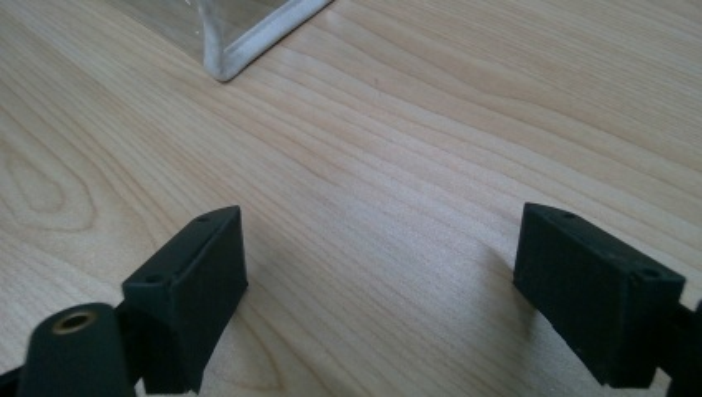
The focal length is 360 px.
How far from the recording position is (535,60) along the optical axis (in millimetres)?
146

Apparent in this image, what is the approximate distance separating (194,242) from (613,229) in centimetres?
11.8

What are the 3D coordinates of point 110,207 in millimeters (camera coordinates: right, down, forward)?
(-76, 3, 114)

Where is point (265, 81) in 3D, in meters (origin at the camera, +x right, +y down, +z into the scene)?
(-0.033, -0.046, 0.140)

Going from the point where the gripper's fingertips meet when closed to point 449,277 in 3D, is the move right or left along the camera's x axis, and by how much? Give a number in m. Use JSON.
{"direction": "right", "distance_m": 0.019}

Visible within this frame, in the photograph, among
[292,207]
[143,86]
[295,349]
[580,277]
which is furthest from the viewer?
[143,86]

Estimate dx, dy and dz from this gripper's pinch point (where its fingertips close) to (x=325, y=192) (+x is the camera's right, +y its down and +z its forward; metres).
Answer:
(-0.017, -0.008, 0.004)

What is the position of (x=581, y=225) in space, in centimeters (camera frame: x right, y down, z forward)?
(4.7, 0.6, 7.3)

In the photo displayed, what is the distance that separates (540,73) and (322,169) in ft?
0.317

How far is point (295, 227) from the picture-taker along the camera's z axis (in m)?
0.110

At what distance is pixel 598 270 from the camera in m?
0.063

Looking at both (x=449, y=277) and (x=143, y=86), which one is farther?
(x=143, y=86)

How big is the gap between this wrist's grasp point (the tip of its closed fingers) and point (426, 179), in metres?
0.021

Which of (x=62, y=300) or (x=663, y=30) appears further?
(x=663, y=30)

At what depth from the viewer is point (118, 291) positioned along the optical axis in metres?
0.100

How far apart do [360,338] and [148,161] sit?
9.2 cm

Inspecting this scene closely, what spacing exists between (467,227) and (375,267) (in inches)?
1.23

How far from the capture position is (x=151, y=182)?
0.388ft

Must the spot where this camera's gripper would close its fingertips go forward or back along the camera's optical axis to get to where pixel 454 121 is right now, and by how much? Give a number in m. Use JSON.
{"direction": "forward", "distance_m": 0.018}

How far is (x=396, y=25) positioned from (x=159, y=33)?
103mm

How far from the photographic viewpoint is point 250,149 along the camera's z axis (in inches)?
4.91

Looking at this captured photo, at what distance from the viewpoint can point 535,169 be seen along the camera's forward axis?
0.120m

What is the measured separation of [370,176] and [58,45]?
0.146 meters

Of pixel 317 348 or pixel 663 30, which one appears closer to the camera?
pixel 317 348

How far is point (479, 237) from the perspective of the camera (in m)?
0.108

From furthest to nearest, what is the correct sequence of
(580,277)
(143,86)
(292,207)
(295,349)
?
(143,86) > (292,207) > (295,349) > (580,277)

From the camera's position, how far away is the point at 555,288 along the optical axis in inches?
2.91
